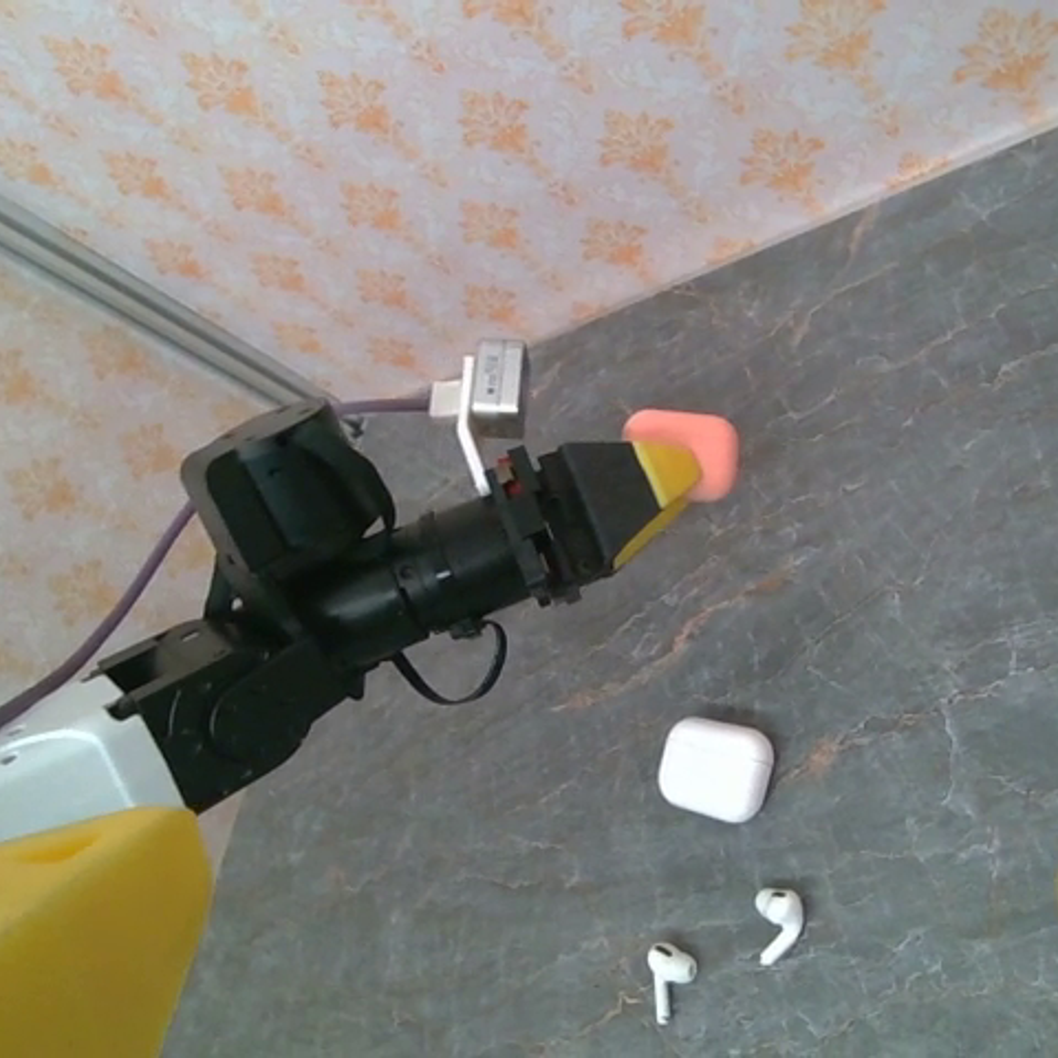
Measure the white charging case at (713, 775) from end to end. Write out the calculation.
Physical span ≈ 4.3 cm
Edges: (704, 814), (726, 724)
Apparent span = √((726 − 704)² + (814 − 724)²) = 93 px
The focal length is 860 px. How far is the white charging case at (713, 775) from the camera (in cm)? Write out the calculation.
Depth = focal length × physical span / apparent span = 860 × 4.3 / 93 = 39.8 cm
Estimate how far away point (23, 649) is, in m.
0.70
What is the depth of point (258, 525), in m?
0.36
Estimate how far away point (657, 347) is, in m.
0.62
